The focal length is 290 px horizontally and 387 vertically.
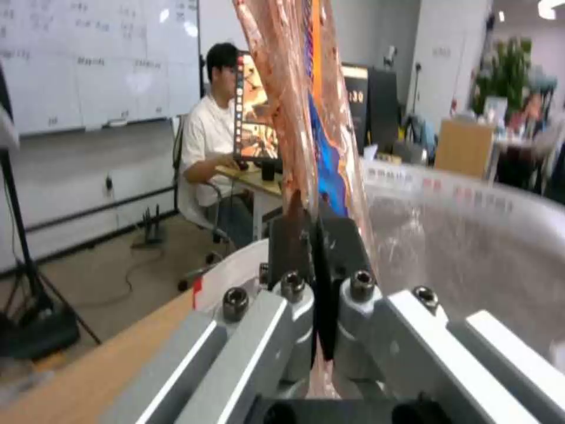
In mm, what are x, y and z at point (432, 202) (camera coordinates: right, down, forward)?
(173, -10, 330)

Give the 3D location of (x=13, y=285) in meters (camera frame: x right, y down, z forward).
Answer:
(-1.980, 0.397, 2.067)

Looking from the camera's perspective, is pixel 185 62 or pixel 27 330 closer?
pixel 27 330

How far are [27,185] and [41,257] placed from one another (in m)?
0.444

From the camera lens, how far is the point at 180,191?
1.953 m

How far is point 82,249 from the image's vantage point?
249.5 centimetres

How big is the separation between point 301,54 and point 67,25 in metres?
2.663

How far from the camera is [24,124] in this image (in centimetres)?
193.0

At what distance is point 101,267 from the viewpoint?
7.692 feet

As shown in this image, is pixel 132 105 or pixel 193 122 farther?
pixel 132 105

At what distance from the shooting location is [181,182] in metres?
1.930

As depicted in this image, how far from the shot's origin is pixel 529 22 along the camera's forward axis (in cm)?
441.7

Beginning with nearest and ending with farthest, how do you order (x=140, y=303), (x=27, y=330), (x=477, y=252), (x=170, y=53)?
(x=477, y=252), (x=27, y=330), (x=140, y=303), (x=170, y=53)

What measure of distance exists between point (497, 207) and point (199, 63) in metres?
3.154

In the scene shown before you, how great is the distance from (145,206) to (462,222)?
3.049 m

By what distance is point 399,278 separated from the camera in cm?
33.4

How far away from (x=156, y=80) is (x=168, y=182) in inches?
31.72

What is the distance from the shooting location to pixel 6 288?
2053mm

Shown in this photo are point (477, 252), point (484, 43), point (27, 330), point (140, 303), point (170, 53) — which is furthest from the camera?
point (484, 43)

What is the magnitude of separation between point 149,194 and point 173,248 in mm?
565

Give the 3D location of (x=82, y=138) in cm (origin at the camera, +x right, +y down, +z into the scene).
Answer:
(-167.9, -46.7, 236.1)

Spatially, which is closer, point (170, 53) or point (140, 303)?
point (140, 303)

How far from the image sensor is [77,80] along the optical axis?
7.069 ft
